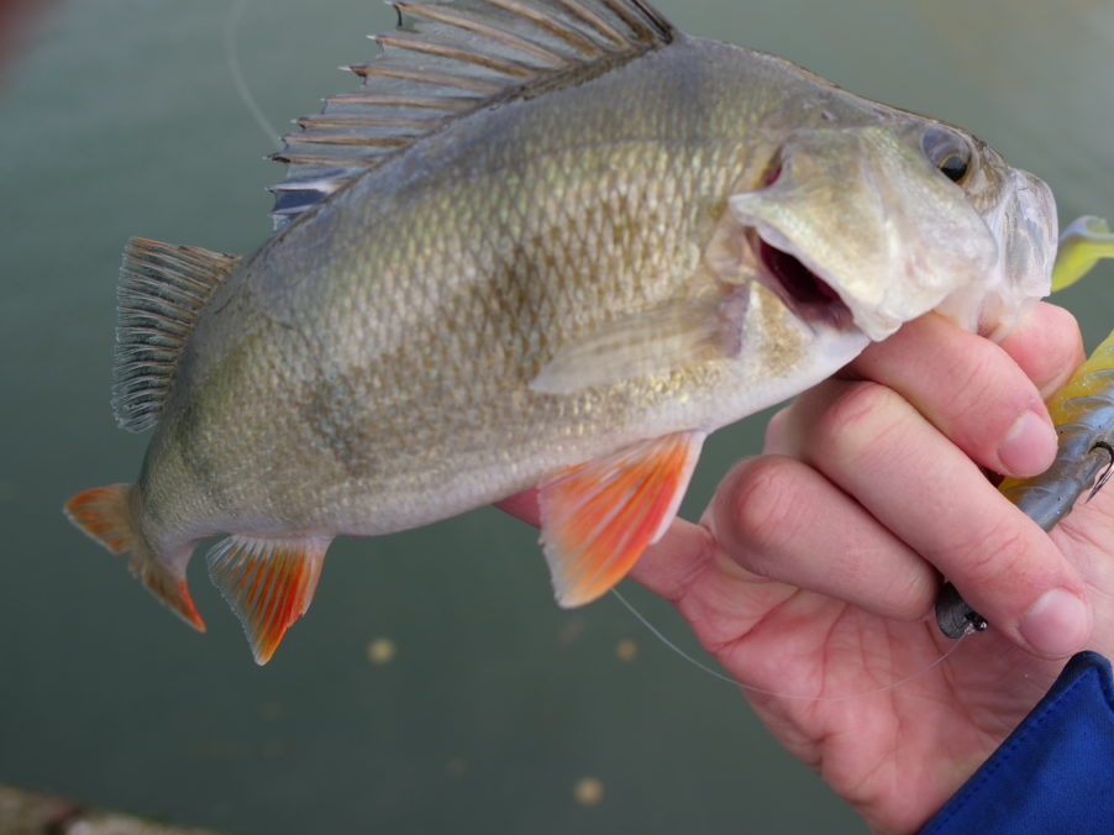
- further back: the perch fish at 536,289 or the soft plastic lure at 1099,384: The soft plastic lure.
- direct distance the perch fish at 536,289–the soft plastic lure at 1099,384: 0.131 metres.
